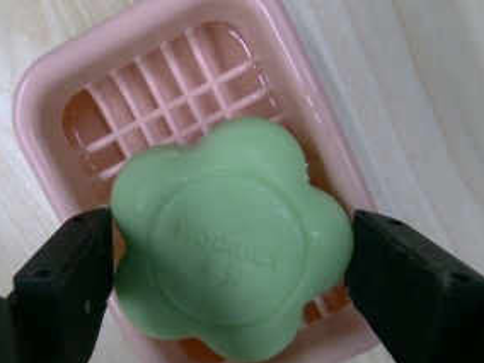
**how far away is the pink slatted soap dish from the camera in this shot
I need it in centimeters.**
10.7cm

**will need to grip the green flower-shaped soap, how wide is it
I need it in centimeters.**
5.2cm

